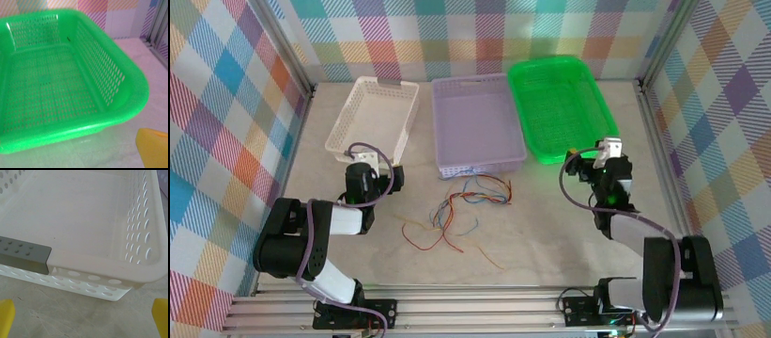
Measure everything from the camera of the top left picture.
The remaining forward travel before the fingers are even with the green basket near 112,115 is 1.6 in.
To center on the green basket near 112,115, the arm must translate right.
